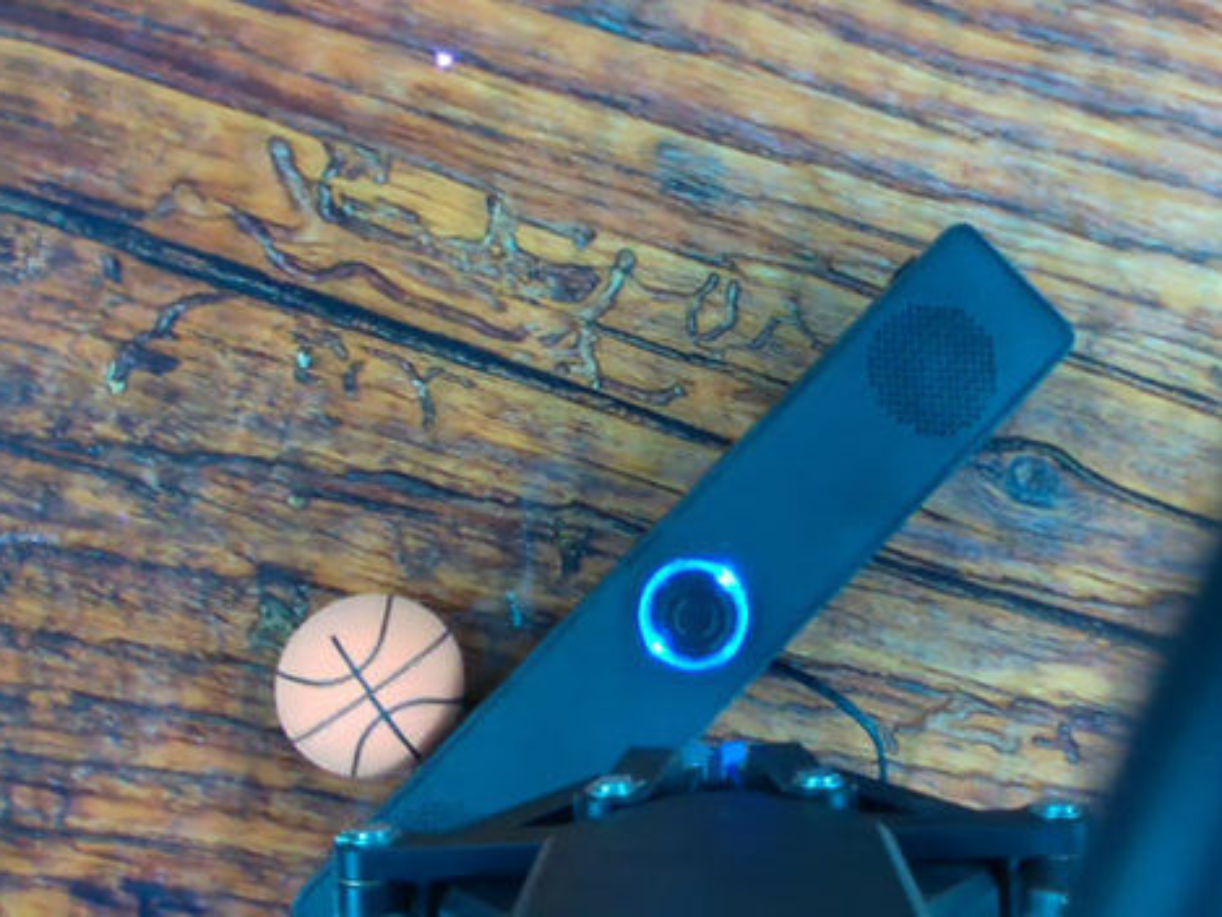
Side to side, the width of the orange ball is about 5.9 cm.
The speaker at (895, 425) lies at a distance from the orange ball at (371, 683) of about 19.0 cm.
Looking through the camera, the speaker is about 39.3 cm away.
